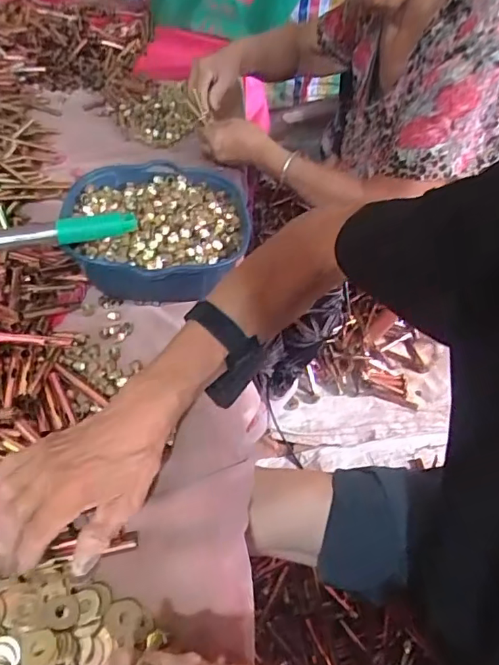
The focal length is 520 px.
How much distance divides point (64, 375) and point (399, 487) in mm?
383

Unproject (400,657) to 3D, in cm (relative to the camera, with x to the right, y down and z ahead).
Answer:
(19.9, 42.8, 68.9)

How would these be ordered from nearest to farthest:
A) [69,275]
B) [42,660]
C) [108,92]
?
[42,660]
[69,275]
[108,92]

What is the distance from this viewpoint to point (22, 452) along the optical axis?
17.43 inches

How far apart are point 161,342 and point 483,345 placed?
0.339 m

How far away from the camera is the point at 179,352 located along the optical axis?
45.2 cm

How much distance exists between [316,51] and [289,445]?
0.756 metres

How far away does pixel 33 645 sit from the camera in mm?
383

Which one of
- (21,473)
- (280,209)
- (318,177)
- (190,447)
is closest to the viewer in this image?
(21,473)

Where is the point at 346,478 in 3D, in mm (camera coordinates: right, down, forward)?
(108, 162, 580)

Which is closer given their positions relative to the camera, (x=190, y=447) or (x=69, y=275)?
(x=190, y=447)

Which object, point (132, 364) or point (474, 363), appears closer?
point (474, 363)

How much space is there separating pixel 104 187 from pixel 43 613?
19.57 inches

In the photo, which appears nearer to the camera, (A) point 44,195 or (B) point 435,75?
(B) point 435,75

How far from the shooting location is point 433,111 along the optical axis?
0.688m

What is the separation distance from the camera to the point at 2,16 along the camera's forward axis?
115.6 centimetres

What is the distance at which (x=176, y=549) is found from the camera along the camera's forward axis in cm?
44.5

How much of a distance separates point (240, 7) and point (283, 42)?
342mm

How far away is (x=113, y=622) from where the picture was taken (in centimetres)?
40.8

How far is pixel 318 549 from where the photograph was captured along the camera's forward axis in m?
0.578

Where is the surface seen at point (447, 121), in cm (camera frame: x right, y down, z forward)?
(25.8, -27.5, 68.3)

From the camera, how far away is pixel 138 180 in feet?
2.371

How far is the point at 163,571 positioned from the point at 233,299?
0.771ft
